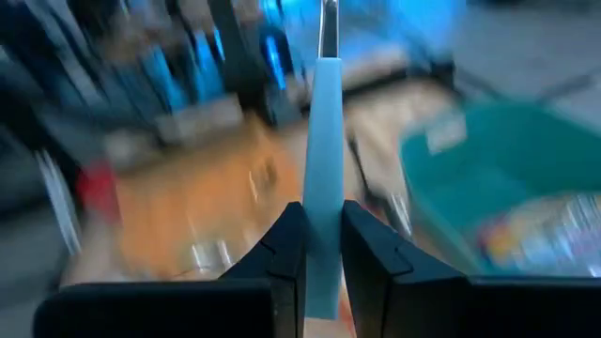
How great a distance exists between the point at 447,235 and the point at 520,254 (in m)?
0.062

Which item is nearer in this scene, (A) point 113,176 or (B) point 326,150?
(B) point 326,150

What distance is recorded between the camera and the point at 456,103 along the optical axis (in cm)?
57.3

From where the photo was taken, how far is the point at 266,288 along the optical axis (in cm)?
3.5

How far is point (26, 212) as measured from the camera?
1.920ft

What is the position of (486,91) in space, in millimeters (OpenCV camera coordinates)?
(1239, -494, 2001)

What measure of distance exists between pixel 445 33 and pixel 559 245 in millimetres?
3028

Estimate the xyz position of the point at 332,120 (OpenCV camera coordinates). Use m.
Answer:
(0.010, -0.014, 0.094)

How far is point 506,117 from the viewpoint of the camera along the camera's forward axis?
1.298 ft

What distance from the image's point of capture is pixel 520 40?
237.8 cm

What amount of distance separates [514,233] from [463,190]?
0.143 meters

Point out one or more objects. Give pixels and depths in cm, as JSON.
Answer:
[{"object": "pale blue utensil handle", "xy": [323, 131], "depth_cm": 9.6}]

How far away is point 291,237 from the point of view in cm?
7.9

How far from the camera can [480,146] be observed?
42.8 centimetres

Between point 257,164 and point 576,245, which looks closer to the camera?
point 576,245

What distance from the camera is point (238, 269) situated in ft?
0.204

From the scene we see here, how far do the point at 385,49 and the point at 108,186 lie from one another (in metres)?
0.696

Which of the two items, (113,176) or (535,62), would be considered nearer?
(113,176)
